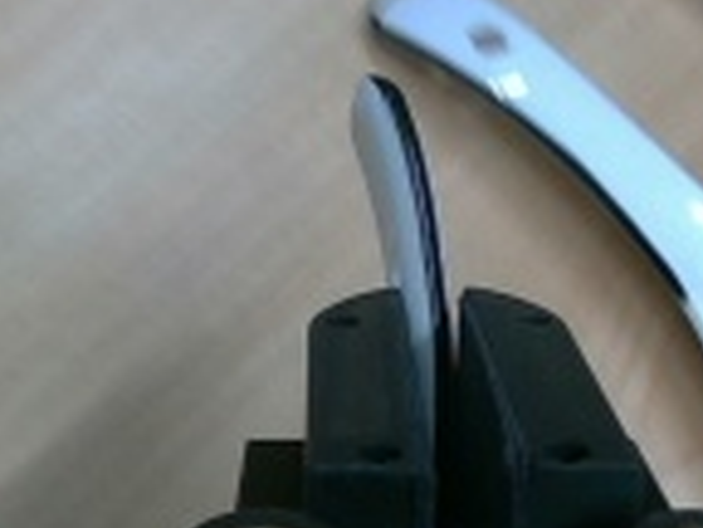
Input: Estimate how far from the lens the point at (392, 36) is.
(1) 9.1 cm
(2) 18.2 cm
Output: (2)
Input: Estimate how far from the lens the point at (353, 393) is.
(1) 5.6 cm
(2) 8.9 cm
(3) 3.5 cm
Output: (2)
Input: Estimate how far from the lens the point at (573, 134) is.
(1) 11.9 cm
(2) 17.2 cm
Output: (2)
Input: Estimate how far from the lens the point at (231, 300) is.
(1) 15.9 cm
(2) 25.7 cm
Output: (1)
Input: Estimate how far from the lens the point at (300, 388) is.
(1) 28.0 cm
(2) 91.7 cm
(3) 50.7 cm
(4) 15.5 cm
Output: (4)
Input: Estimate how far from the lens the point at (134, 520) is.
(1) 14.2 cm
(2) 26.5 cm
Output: (1)
